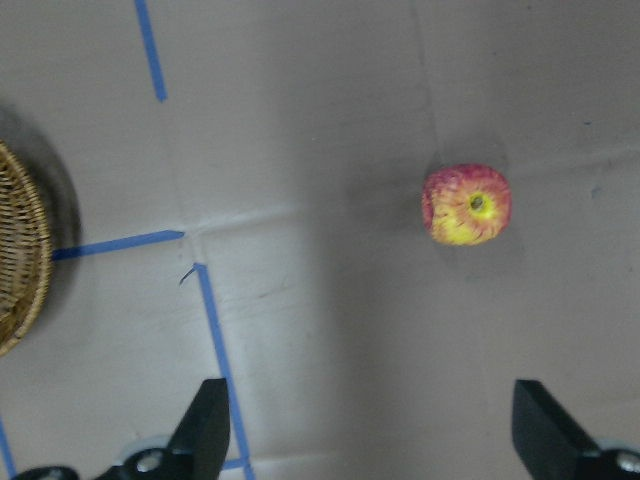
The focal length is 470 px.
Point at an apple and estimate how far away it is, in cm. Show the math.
Location: (465, 197)
Opposite edges: (422, 204), (511, 204)
Size in the image = 511 - 422 = 89 px
True size ≈ 7.4 cm
Depth = focal length · true size / size in the image = 470 · 7.4 / 89 = 39.1 cm
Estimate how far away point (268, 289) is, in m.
0.46
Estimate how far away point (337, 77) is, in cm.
43.7
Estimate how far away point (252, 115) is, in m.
0.44
